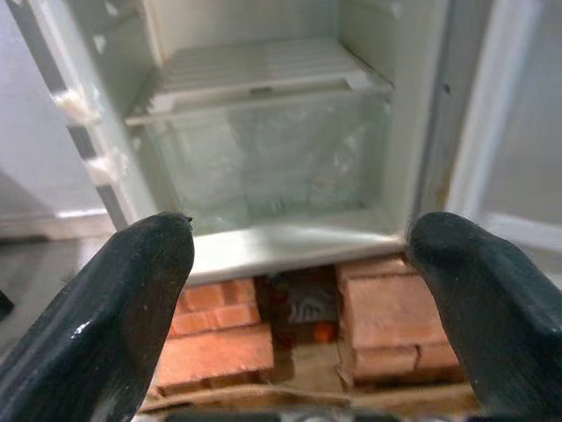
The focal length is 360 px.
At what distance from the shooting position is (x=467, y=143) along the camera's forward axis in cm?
36.6

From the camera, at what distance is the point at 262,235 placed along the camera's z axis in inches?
24.41

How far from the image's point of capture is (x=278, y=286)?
0.843 m

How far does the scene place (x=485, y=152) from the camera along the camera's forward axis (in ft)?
1.121

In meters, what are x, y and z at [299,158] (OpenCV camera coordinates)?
(0.027, -0.084, 0.575)

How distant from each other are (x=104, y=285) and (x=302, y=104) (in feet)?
1.594

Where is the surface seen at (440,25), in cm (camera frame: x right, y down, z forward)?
(17.4, -20.4, 38.9)

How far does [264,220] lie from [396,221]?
22.5 centimetres

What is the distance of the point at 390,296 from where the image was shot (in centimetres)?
56.7

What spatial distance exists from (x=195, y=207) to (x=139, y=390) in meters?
0.546

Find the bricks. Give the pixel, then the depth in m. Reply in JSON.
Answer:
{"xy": [386, 317], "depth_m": 0.542}

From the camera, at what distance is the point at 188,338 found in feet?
2.222

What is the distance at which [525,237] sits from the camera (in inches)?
14.71

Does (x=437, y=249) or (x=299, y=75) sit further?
(x=299, y=75)

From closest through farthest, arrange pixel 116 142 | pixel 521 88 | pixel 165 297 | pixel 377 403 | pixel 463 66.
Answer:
pixel 165 297, pixel 521 88, pixel 463 66, pixel 116 142, pixel 377 403

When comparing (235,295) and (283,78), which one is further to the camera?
(235,295)

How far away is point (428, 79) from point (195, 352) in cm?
58.2

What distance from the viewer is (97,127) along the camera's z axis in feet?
1.343
